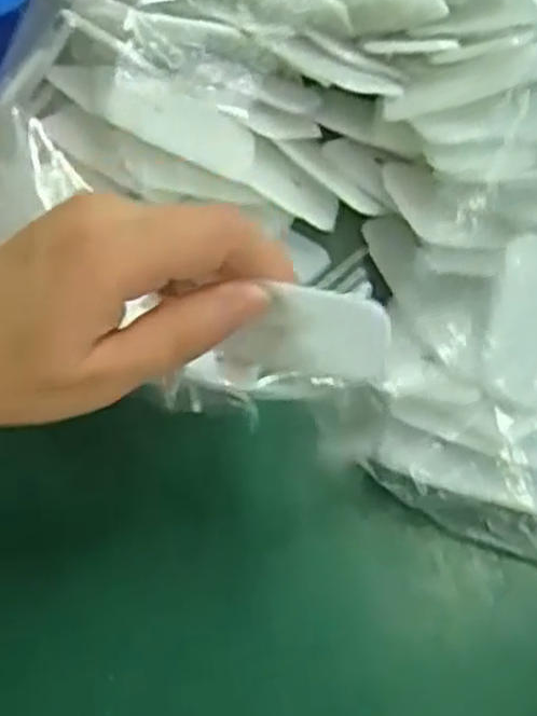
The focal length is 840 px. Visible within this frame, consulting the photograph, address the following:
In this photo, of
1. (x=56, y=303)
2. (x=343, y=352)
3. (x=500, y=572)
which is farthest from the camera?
(x=500, y=572)

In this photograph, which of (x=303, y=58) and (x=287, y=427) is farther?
(x=303, y=58)

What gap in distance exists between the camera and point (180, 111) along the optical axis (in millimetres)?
358

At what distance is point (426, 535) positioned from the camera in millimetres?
324

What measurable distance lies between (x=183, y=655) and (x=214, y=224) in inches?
6.75

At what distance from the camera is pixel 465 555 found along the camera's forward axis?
1.055ft

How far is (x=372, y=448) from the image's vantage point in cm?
32.2

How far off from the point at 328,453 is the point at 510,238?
113 mm

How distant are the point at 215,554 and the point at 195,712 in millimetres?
60

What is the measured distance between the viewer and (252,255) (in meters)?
0.252

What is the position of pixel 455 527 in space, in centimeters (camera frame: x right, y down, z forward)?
(7.1, 6.5, 32.3)

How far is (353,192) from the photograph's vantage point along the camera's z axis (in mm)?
388

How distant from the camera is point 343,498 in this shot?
0.325m

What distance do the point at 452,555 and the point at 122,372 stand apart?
153 millimetres

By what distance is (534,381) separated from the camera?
0.323 m

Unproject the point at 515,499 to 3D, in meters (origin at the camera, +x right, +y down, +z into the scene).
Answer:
(0.092, 0.053, 0.319)

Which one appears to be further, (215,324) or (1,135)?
(1,135)

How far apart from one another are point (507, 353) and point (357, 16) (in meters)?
0.169

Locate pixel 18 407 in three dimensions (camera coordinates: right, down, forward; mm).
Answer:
(-75, 15, 246)

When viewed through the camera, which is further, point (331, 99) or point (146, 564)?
point (331, 99)

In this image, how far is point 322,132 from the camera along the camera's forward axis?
40.4cm

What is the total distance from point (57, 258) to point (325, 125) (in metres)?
0.206

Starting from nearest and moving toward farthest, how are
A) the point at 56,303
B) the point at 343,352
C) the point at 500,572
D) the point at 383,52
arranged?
the point at 56,303, the point at 343,352, the point at 500,572, the point at 383,52
